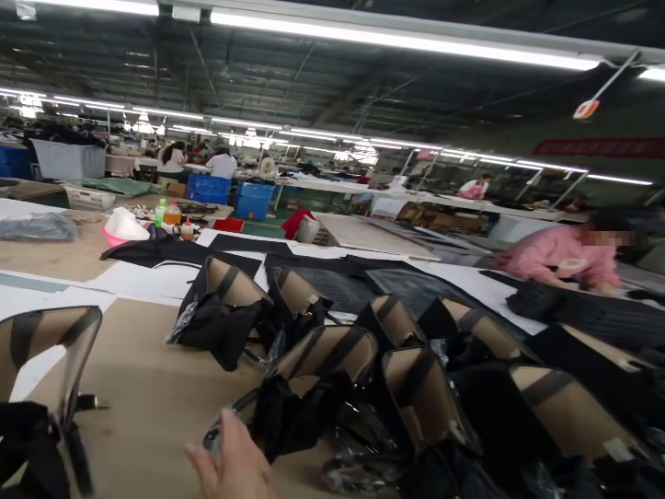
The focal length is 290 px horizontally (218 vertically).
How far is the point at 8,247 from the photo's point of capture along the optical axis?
0.745m

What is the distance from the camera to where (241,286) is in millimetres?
687

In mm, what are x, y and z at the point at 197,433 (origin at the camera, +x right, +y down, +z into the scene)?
(-215, 417, 424)

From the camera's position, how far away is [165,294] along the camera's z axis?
0.805 metres

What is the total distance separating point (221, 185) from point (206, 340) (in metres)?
4.018

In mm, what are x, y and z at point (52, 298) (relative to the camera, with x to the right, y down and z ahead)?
(-736, 177, 563)

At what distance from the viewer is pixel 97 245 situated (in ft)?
3.178

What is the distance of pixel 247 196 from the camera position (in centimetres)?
419.8

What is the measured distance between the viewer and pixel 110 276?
787 mm

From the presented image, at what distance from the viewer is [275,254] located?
1463 mm

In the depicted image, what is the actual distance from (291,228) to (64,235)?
6.996ft

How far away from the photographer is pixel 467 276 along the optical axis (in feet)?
6.821

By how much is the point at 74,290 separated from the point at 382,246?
1819 millimetres

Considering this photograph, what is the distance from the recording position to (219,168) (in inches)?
182.30

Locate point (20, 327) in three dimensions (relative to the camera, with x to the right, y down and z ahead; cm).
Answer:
(-37.6, 13.0, 23.9)

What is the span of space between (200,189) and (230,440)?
4091mm

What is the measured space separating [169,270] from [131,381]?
59.5 cm
